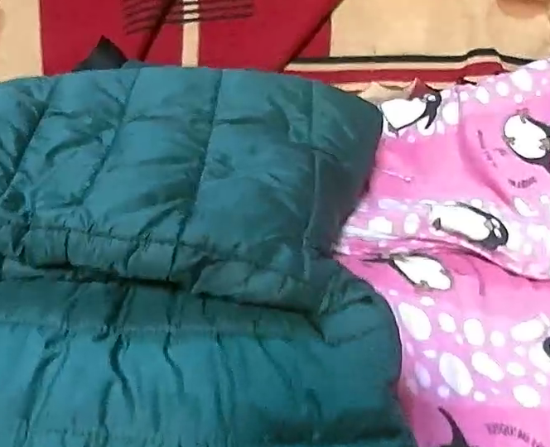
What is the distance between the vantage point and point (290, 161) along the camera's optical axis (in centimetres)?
24.4

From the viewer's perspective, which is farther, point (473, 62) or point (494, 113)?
point (473, 62)

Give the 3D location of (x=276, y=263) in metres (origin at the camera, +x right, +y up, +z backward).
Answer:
(0.000, -0.016, -0.200)

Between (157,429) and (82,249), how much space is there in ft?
0.283

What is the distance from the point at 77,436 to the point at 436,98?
330 mm

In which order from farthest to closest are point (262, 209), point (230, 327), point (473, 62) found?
point (473, 62)
point (262, 209)
point (230, 327)

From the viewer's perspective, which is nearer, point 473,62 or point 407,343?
point 407,343

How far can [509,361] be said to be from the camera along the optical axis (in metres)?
0.231

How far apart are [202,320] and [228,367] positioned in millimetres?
27

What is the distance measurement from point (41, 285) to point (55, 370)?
0.053 meters

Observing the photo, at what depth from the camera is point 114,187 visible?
217mm

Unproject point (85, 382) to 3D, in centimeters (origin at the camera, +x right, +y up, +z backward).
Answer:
(-6.7, -5.6, -16.6)

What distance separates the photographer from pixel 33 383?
163 millimetres

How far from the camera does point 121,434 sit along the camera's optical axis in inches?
5.91

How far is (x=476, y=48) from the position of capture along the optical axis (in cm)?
38.8

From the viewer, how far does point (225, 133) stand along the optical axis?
0.255 m

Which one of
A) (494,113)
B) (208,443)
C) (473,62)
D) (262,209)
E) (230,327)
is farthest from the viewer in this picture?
(473,62)

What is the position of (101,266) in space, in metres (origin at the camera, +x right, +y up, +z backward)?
(-0.072, -0.017, -0.204)

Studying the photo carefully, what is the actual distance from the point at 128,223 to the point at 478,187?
0.238 m

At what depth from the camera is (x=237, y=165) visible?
0.238 m

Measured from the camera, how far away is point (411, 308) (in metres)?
0.251

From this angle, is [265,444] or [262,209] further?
[262,209]

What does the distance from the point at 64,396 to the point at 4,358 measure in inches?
1.34
